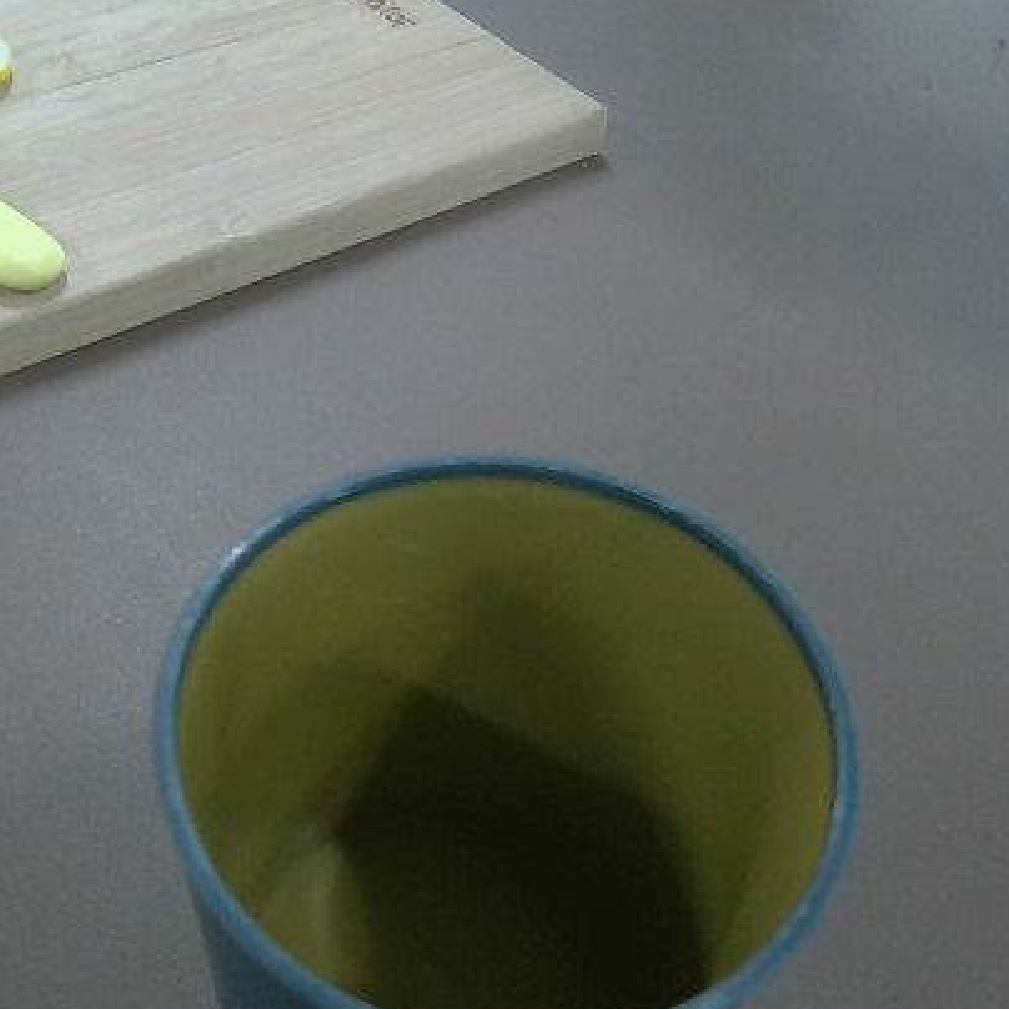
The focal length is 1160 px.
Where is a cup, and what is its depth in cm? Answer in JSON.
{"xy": [510, 760], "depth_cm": 20.2}
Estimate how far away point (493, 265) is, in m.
0.36
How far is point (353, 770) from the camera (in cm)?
20.5
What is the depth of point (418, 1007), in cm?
20.3
